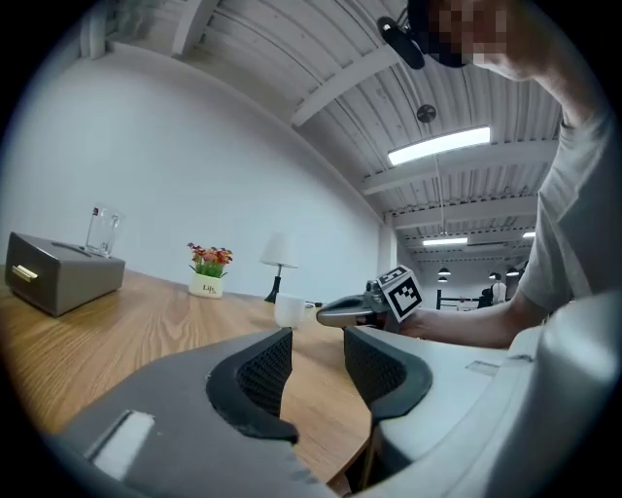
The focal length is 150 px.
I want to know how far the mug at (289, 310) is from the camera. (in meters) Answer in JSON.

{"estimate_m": 0.339}

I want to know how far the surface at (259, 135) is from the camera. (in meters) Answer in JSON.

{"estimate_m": 1.290}

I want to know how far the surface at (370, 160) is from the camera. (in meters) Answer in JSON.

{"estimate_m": 2.129}

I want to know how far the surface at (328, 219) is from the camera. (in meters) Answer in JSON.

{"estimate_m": 1.949}

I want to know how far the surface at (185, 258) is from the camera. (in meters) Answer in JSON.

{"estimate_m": 0.894}

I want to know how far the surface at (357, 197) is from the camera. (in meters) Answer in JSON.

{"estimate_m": 2.530}

